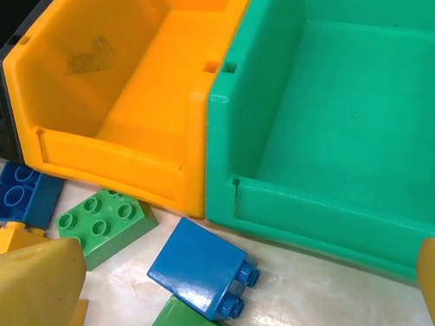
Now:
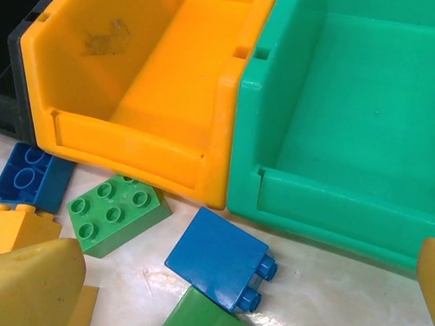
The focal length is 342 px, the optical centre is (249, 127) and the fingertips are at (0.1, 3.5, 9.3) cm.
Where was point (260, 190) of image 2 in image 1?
[236, 199]
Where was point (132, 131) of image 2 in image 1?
[115, 146]
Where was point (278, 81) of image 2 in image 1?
[249, 92]
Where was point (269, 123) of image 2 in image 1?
[243, 133]
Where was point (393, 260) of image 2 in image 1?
[372, 263]
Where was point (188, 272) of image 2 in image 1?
[170, 281]
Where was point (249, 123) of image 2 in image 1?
[220, 135]
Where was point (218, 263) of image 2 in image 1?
[197, 271]
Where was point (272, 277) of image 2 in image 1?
[255, 283]
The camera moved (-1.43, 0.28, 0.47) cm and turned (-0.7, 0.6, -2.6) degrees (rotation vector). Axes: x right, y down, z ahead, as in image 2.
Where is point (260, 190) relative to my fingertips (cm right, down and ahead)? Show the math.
Same point in image 1: (236, 199)
Lens distortion: small
Corrected for the turn = (236, 199) rotated by (0.7, -0.6, 2.6) degrees = (229, 194)
Disparity in x = 229 - 260 = -31 px
Pixels from centre = 229 - 249 = -20 px
Depth = (focal length × move right - pixels from centre × move ahead) / disparity = (342 × (-1.43) - (-20) × 0.47) / (-31) = (-489.06 - (-9.4)) / (-31) = -479.66 / (-31) = 15.5 cm
Right of the camera = (x - centre x) × depth / focal length = (260 - 249) × 15.5 / 342 = 0.5 cm
Down from the camera = (y - centre y) × depth / focal length = (190 - 127) × 15.5 / 342 = 2.9 cm
Offset = (right, down, depth) - fingertips = (0.5, 2.9, 15.5) - (0.1, 3.5, 9.3) = (0.4, -0.6, 6.2) cm
Between the fingers? no
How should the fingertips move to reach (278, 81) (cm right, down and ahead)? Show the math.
Same point in image 1: (249, 92)
Lens distortion: small
Corrected for the turn = (249, 92) rotated by (0.7, -0.6, 2.6) degrees = (247, 88)
Disparity in x = 247 - 278 = -31 px
Pixels from centre = 247 - 249 = -2 px
Depth = (focal length × move right - pixels from centre × move ahead) / disparity = (342 × (-1.43) - (-2) × 0.47) / (-31) = (-489.06 - (-0.94)) / (-31) = -488.12 / (-31) = 15.7 cm
Right of the camera = (x - centre x) × depth / focal length = (278 - 249) × 15.7 / 342 = 1.3 cm
Down from the camera = (y - centre y) × depth / focal length = (81 - 127) × 15.7 / 342 = -2.1 cm
Offset = (right, down, depth) - fingertips = (1.3, -2.1, 15.7) - (0.1, 3.5, 9.3) = (1.2, -5.6, 6.4) cm
Between the fingers? no
